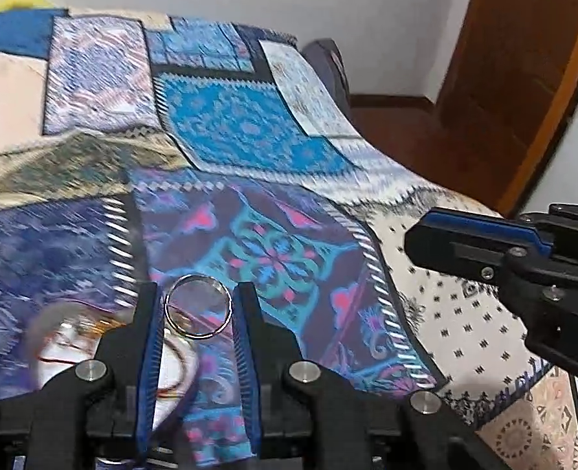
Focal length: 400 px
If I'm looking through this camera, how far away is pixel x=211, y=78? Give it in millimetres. 613
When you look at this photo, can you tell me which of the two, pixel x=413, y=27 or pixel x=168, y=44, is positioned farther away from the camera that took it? pixel x=413, y=27
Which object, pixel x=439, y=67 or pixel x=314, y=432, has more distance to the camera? pixel x=439, y=67
